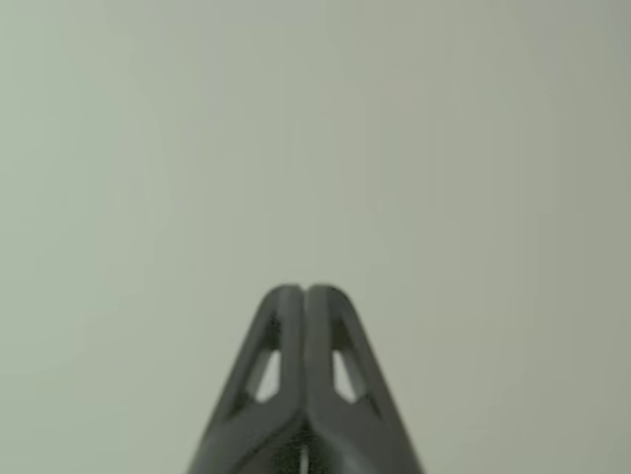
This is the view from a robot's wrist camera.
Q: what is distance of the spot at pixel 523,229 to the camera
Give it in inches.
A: It's about 31 in away.
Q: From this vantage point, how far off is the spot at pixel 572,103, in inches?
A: Roughly 28 in from the viewpoint.
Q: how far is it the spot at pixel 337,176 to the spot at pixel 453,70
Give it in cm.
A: Estimated: 15 cm.
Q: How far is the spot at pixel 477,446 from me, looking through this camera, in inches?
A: Around 36 in.
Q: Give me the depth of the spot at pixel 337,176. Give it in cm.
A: That's 75 cm.
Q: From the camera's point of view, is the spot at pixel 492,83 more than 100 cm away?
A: No.
